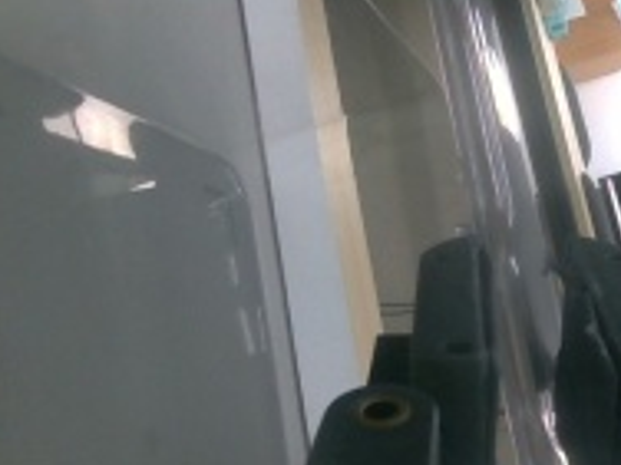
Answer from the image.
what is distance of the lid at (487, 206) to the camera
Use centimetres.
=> 9.3 centimetres
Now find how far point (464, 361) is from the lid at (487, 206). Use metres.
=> 0.026 metres
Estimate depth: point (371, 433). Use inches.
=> 2.6 inches
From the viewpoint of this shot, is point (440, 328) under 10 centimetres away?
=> yes
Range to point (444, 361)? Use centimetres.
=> 7.4 centimetres
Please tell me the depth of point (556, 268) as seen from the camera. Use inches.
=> 4.0 inches
